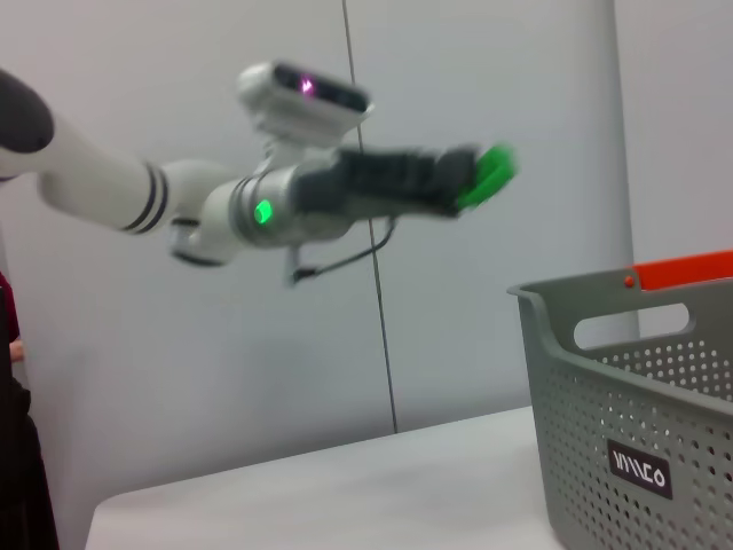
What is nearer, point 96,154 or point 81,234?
point 96,154

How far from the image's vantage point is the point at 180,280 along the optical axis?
79.2cm

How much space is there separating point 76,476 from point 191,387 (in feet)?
0.503

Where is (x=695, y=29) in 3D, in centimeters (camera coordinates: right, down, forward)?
(34.0, -26.3, 74.0)

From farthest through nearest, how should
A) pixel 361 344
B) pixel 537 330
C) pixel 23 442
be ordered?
pixel 361 344, pixel 23 442, pixel 537 330

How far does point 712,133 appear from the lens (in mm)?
735

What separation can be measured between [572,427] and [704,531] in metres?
0.124

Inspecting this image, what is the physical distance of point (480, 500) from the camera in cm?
62.2

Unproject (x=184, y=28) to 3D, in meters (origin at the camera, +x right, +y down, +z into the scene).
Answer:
(-0.206, -0.274, 0.767)

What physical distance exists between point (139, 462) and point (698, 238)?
0.675 metres

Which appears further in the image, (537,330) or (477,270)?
(477,270)

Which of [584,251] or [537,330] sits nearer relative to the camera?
[537,330]

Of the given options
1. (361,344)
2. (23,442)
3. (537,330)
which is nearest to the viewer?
(537,330)

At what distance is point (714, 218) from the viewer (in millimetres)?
749

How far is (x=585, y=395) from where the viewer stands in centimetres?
43.9

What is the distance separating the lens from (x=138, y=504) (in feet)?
2.350

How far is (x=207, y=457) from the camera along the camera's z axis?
0.811m

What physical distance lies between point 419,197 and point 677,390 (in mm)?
226

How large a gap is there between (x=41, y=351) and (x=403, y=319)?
16.22 inches

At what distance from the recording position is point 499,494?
628 millimetres

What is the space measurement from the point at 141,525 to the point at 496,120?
0.606 metres

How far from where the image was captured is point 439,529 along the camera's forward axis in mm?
574

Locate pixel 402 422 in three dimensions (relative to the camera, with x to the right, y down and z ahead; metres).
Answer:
(0.037, 0.181, 0.875)
